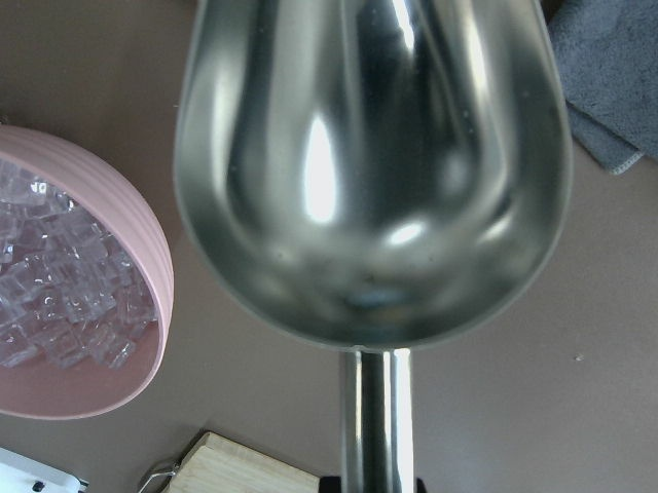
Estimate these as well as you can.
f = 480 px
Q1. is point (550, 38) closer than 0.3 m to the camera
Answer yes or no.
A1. yes

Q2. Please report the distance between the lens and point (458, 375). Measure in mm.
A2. Close to 409 mm.

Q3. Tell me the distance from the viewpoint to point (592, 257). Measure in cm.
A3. 34.1 cm or so.

